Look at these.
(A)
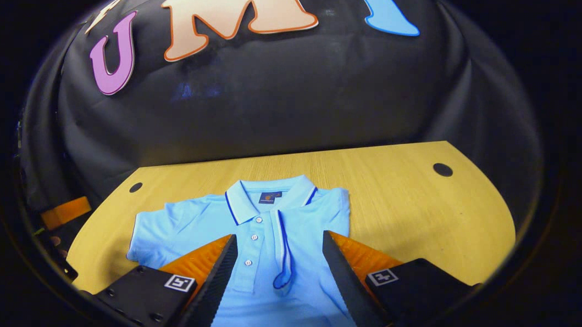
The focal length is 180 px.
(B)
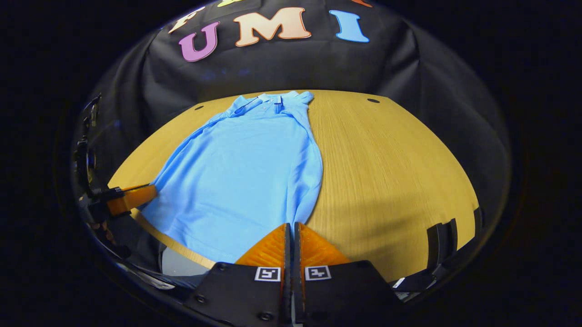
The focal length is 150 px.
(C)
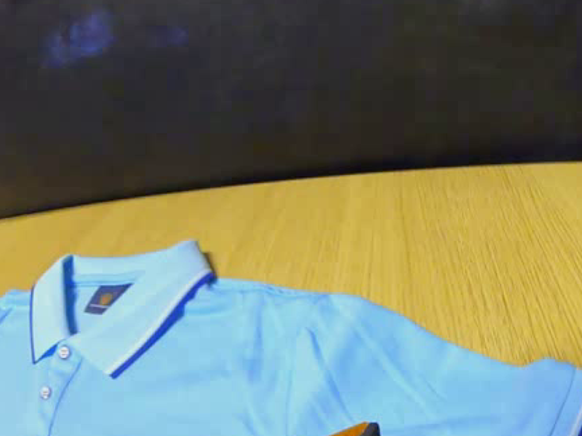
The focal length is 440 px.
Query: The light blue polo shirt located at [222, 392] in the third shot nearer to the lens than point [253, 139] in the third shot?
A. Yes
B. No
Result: A
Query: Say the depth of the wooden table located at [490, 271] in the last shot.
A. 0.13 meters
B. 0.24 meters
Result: B
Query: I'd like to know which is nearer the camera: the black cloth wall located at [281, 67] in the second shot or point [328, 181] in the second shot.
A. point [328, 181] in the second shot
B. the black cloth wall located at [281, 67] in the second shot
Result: A
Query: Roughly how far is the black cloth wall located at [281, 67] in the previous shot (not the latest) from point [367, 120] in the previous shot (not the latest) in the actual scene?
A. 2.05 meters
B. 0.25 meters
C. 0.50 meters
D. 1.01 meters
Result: C
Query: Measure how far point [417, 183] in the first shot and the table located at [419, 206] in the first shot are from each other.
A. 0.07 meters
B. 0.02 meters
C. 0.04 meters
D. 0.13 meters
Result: A
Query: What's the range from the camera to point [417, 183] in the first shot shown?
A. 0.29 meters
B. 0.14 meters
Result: A
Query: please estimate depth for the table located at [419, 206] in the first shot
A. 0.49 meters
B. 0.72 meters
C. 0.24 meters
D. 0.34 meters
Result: C
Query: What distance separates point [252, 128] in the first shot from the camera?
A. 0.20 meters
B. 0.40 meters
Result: B
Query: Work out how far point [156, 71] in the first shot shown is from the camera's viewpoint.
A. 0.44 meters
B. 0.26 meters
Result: B
